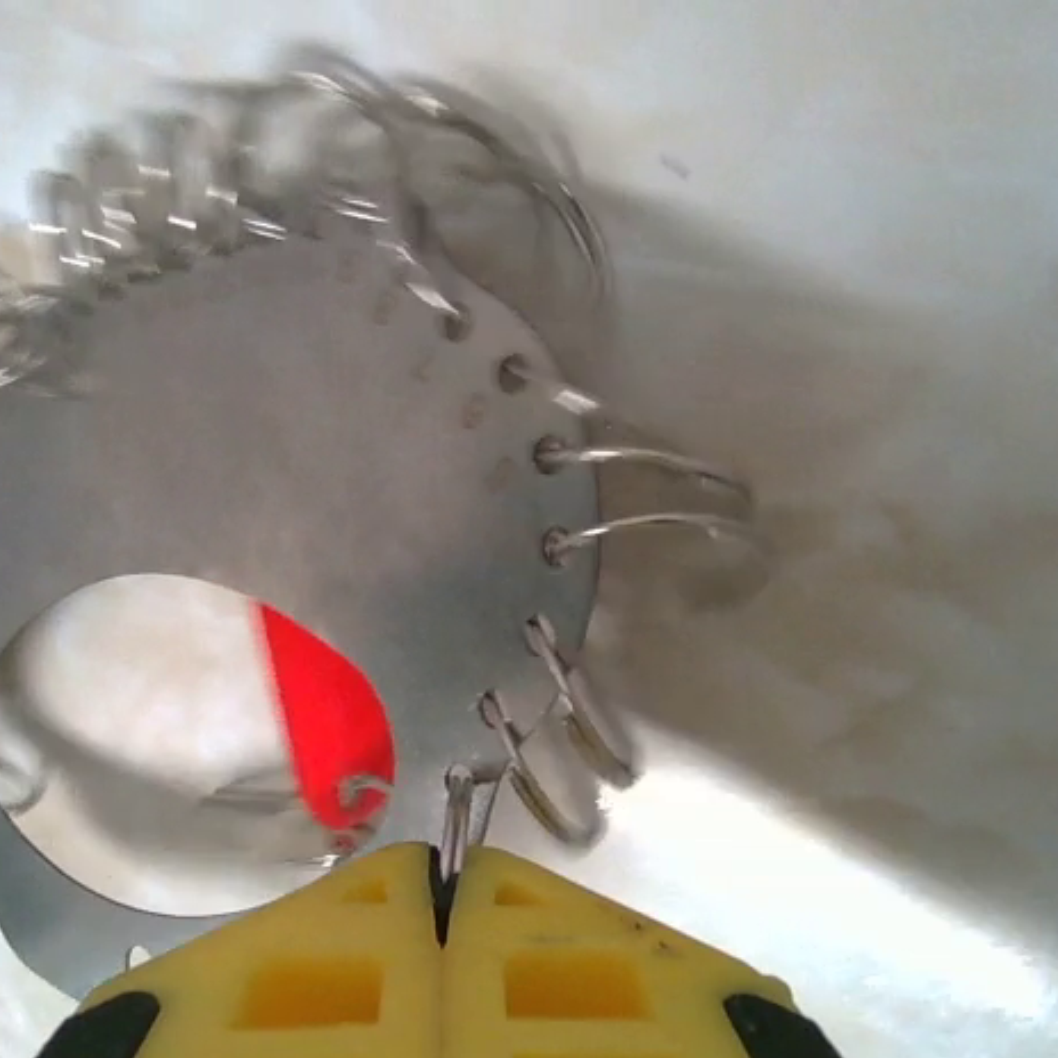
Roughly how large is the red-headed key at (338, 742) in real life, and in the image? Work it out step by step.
Actual span ≈ 3.1 cm
Endpoints: (311, 633), (361, 829)
Apparent span = √((361 − 311)² + (829 − 633)²) = 202 px
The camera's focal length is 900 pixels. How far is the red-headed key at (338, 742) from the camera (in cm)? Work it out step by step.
Depth = focal length × actual span / apparent span = 900 × 3.1 / 202 = 13.8 cm
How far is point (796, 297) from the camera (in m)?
0.096
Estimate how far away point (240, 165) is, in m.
0.133
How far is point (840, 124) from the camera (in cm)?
9.1
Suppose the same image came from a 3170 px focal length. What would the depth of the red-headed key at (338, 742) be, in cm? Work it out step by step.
Depth = focal length × actual span / apparent span = 3170 × 3.1 / 202 = 48.6 cm
